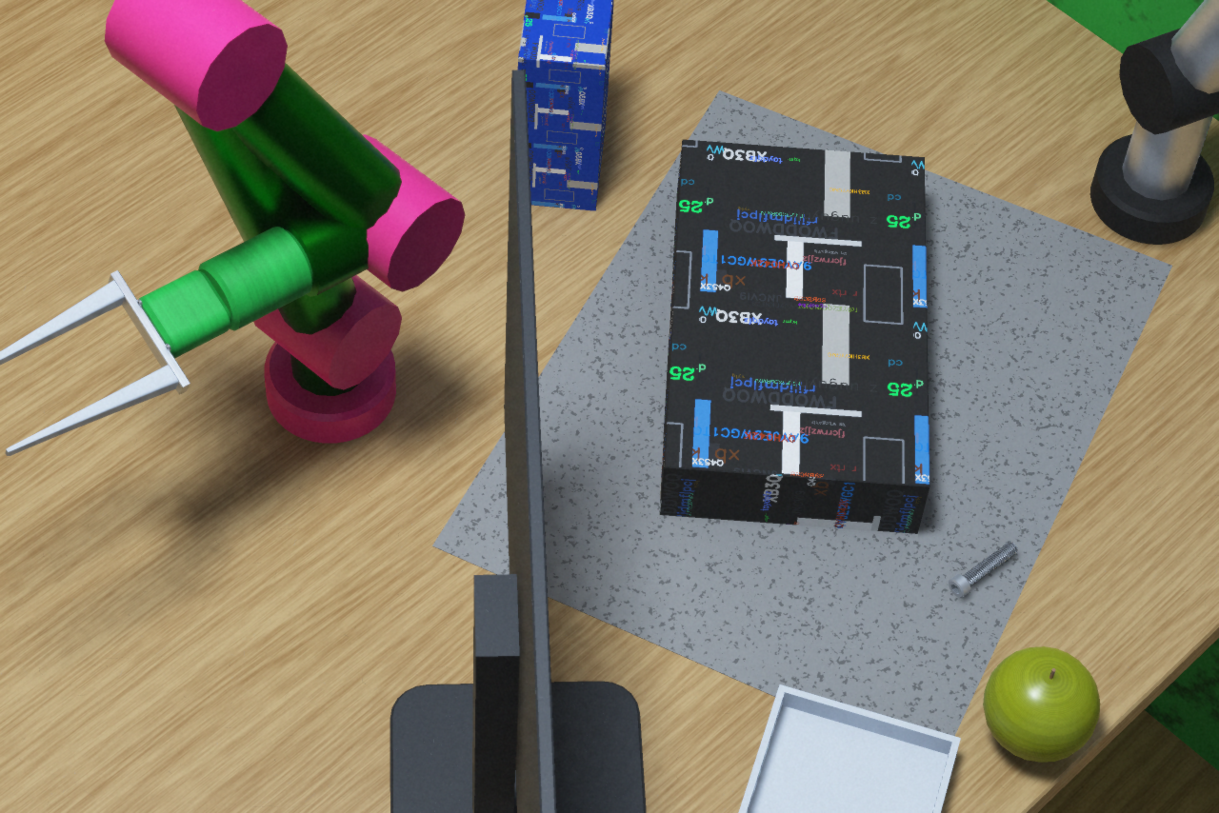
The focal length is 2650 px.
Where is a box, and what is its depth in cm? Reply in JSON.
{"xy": [797, 339], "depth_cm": 193.4}
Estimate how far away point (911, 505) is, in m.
1.883
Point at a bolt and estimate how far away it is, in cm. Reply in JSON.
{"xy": [981, 570], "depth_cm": 188.5}
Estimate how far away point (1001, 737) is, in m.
1.781
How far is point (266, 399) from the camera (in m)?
1.958
